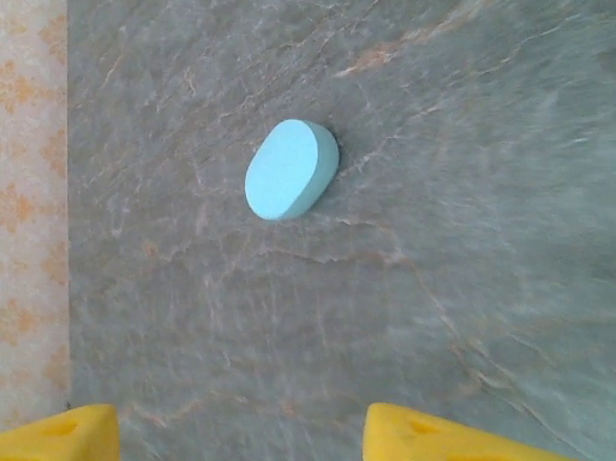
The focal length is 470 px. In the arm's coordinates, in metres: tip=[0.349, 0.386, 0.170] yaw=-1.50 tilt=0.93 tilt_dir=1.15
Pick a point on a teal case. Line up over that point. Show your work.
Teal case: at (291, 168)
Where the gripper would land: (524, 318)
Gap right in the image ≈ -0.106 m
Gap up in the image ≈ 0.068 m
Image right, in the arm's axes = (cos(yaw), sin(yaw)) = (cos(-1.50), sin(-1.50)) = (0.071, -0.997)
Image up, in the arm's axes = (-sin(yaw), cos(yaw)) = (0.997, 0.071)
Move = gap right × image right + gap up × image up = -0.106 × (0.071, -0.997) + 0.068 × (0.997, 0.071) = (0.060, 0.111) m
Goal = tip + move = (0.349, 0.386) + (0.060, 0.111) = (0.409, 0.497) m
Length of the move = √(0.060² + 0.111²) = 0.126 m
Lined up before the move (within 0.02 m)? 0.126 ≥ 0.02, so no
